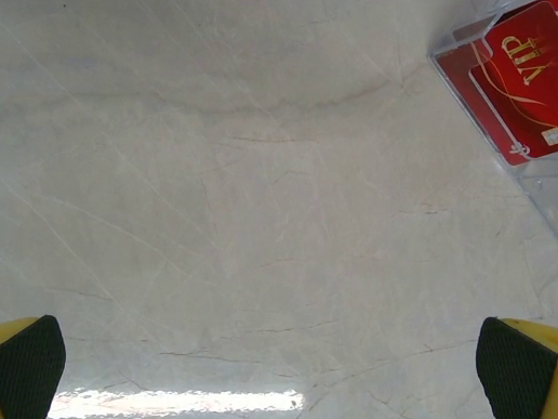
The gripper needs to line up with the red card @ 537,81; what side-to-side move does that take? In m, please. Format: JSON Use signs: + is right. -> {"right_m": 0.137}
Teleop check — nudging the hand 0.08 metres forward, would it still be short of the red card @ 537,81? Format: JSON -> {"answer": true}
